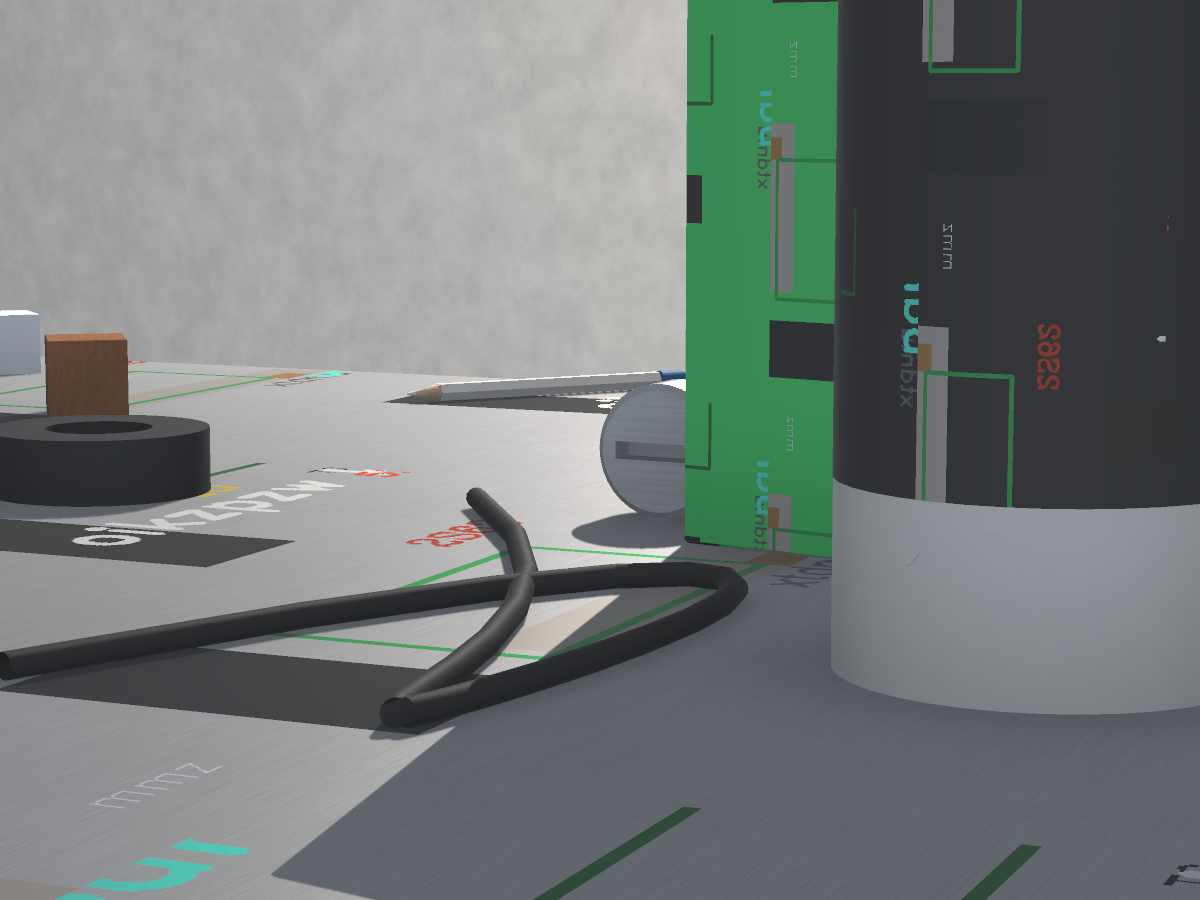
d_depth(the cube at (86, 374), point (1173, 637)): 18.6 in.
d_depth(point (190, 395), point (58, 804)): 24.6 in.
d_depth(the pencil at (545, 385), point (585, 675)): 20.5 in.
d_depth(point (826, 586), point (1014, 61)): 6.0 in.
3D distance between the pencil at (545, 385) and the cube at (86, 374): 7.2 in.
